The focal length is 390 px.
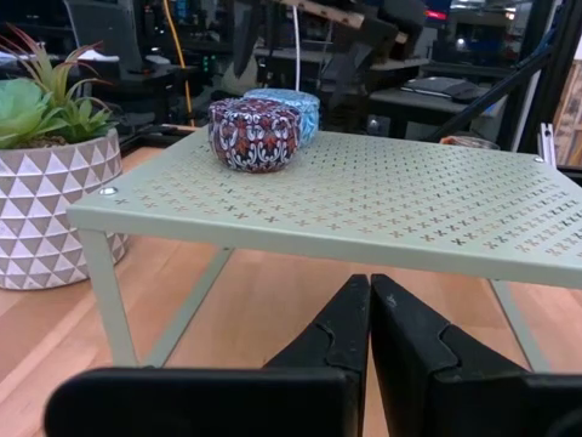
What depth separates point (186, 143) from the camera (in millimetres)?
296

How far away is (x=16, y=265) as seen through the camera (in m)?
0.345

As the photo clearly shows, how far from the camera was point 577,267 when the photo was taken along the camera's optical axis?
171mm

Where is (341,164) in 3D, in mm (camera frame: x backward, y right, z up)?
(-281, 37, 39)

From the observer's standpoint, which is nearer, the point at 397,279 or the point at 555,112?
the point at 397,279

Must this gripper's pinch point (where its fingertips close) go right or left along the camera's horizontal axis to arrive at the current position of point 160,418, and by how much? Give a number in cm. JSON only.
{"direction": "left", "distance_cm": 3.3}

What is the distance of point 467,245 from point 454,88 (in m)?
1.324

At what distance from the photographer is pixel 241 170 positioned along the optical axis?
0.837 ft

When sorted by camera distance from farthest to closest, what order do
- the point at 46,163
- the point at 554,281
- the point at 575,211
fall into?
the point at 46,163, the point at 575,211, the point at 554,281

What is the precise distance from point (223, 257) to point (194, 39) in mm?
2643

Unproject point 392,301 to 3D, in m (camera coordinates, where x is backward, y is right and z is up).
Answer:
(-0.084, 0.022, -0.018)

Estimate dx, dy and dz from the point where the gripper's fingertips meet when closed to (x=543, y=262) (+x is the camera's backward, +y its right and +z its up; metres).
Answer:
(-0.065, 0.098, -0.001)

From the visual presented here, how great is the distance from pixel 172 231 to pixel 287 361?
0.481 feet

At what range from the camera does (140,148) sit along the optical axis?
720 millimetres

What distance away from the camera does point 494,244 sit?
0.186 m

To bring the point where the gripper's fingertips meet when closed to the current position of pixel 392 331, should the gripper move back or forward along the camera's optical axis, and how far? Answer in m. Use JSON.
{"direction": "back", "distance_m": 0.031}

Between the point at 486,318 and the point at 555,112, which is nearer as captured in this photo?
the point at 486,318

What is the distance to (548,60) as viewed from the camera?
0.630 meters

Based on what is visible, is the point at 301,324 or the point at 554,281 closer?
the point at 554,281

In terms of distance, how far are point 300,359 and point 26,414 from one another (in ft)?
0.868

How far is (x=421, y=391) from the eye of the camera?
6.0cm

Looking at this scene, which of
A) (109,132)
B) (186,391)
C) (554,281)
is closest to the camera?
(186,391)

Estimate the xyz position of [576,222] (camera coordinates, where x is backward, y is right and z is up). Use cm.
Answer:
(-21.5, 16.9, -0.2)

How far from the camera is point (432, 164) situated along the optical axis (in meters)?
0.295

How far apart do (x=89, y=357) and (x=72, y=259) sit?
101 millimetres

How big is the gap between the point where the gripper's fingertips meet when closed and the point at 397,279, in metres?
0.301
